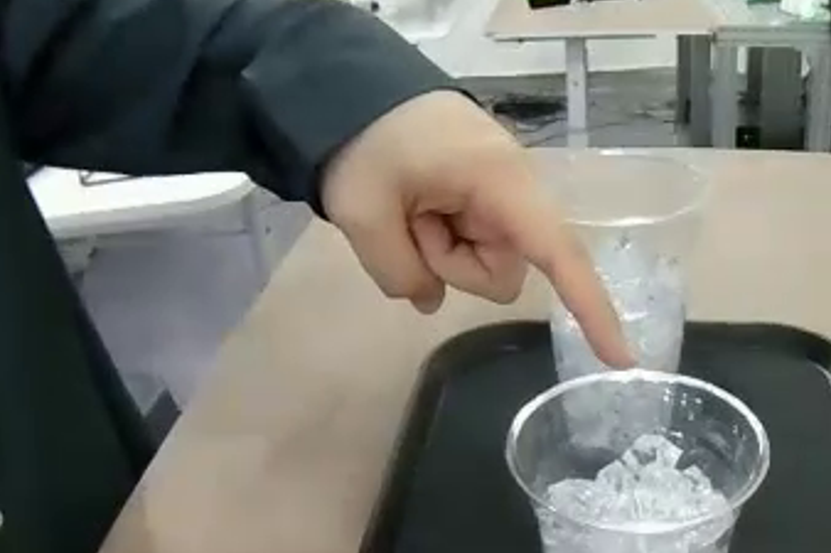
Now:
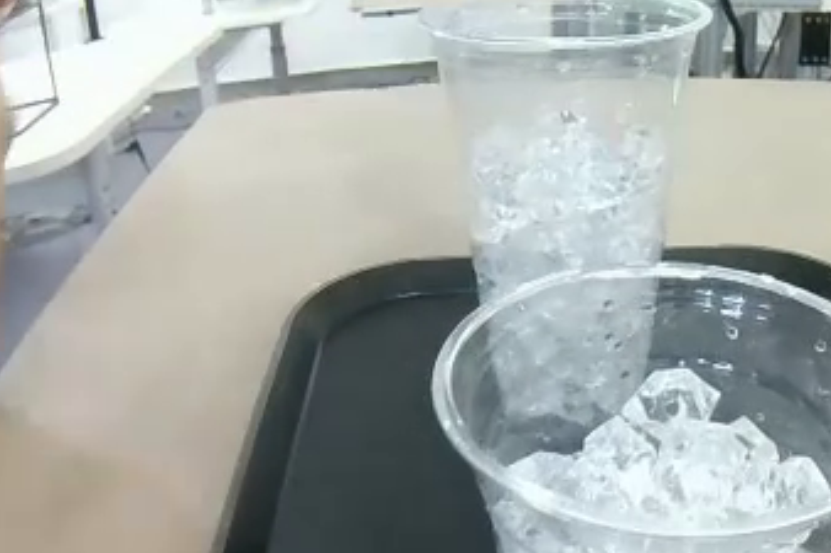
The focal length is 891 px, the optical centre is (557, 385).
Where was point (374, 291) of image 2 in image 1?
[488, 342]
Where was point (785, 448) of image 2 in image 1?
[715, 484]
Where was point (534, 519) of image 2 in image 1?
[558, 519]
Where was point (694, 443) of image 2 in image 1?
[659, 479]
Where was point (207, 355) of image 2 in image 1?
[363, 383]
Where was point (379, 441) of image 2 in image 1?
[484, 456]
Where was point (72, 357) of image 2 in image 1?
[259, 377]
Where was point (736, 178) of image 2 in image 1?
[783, 255]
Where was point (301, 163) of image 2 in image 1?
hidden
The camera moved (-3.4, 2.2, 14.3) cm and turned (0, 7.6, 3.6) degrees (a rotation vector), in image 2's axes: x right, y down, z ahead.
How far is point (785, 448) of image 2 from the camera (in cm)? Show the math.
Same point in image 1: (715, 484)
Lens distortion: small
With the camera's turn undone = (715, 484) rotated by (0, -7.6, -3.6) degrees = (601, 476)
Shift in x = 601 - 785 = -184 px
Pixels from centre = 601 - 557 = 44 px
Depth = (focal length * move right - pixels from centre * move ahead) / shift = (891 * (-3.4) - 44 * 14.3) / (-184) = (-3029.4 - 629.2) / (-184) = -3658.6 / (-184) = 19.9 cm
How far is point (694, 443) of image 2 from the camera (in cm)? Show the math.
Same point in image 1: (659, 479)
Lens distortion: small
With the camera's turn undone = (659, 479) rotated by (0, -7.6, -3.6) degrees = (546, 476)
Shift in x = 546 - 694 = -148 px
Pixels from centre = 546 - 557 = -11 px
Depth = (focal length * move right - pixels from centre * move ahead) / shift = (891 * (-3.4) - (-11) * 14.3) / (-148) = (-3029.4 - (-157.3)) / (-148) = -2872.1 / (-148) = 19.4 cm
